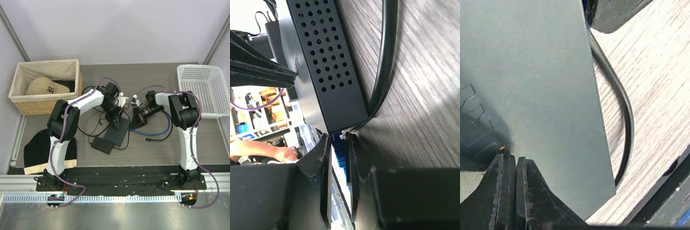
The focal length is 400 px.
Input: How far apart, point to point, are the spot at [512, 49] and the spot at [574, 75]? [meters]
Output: Close to 0.03 metres.
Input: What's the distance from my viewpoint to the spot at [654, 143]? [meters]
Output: That's 0.28 metres.
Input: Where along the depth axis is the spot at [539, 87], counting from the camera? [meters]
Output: Roughly 0.14 metres.
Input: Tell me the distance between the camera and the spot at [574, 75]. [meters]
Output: About 0.15 metres.
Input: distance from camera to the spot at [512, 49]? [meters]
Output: About 0.12 metres.
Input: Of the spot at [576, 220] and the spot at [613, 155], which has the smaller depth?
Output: The spot at [576, 220], by the look of it.
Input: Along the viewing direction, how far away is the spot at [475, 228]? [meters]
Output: I'd estimate 0.08 metres.
